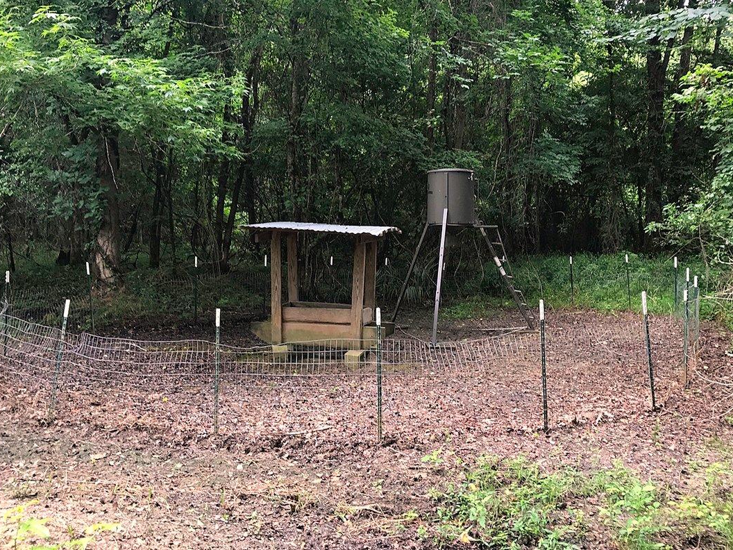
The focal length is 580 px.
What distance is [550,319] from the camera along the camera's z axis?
10016 millimetres

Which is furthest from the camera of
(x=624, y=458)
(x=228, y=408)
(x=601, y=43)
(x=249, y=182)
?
(x=249, y=182)

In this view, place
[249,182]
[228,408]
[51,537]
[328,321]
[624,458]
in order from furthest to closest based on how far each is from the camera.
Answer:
[249,182] > [328,321] > [228,408] > [624,458] > [51,537]

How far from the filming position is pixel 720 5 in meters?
9.32

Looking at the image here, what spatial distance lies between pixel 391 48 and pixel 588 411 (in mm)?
6789

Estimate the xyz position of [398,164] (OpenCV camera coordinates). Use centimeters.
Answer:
(68, -232, 1219)

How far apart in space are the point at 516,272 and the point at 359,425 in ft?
28.6

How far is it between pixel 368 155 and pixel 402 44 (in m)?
2.08

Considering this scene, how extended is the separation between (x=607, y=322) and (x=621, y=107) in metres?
7.35

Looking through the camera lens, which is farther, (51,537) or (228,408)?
(228,408)

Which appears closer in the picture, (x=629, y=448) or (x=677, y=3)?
(x=629, y=448)

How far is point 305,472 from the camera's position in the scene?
4.18 m

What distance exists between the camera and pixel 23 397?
5.52 meters

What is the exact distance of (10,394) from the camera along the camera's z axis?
5613 millimetres

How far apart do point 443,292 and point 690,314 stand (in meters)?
5.50

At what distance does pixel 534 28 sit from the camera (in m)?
11.0

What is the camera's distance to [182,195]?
43.8 feet

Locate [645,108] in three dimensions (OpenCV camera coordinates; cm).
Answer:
(684, -407, 1424)

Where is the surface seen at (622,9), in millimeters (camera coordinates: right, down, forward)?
(5859, -6067, 13288)

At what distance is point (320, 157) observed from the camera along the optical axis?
10920 millimetres

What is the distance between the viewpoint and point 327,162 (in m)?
11.2

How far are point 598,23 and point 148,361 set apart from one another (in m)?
9.93

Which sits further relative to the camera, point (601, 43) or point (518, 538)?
point (601, 43)
